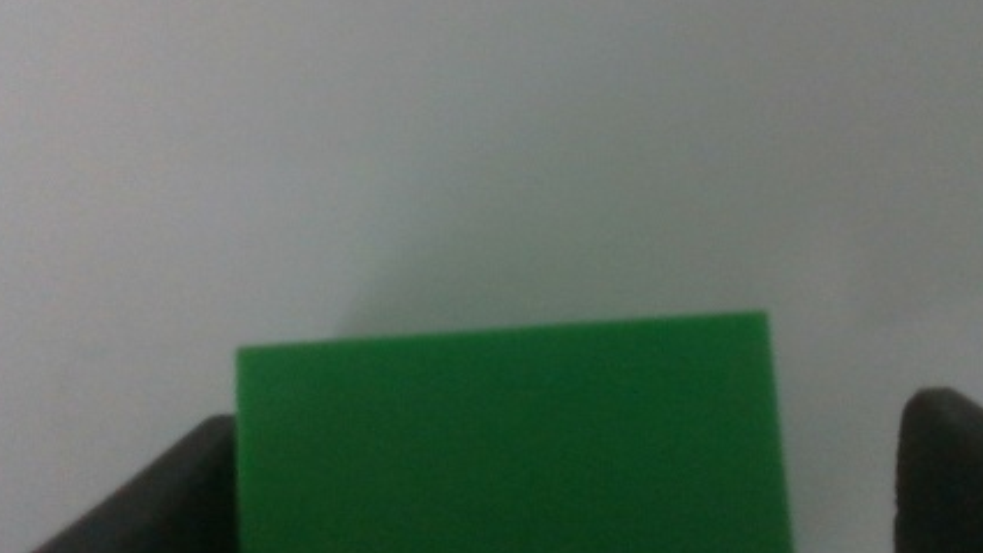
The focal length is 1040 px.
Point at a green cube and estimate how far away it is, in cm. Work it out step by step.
Position in the image: (510, 482)
Endpoints: (240, 501), (782, 472)
Apparent size = sqrt((782 - 240)^2 + (501 - 472)^2) = 543 px
Physical size ≈ 5.7 cm
Distance from the camera = focal length * physical size / apparent size = 1040 * 5.7 / 543 = 10.9 cm
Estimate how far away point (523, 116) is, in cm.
17.0
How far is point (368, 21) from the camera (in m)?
0.171
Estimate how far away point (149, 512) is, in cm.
9.3
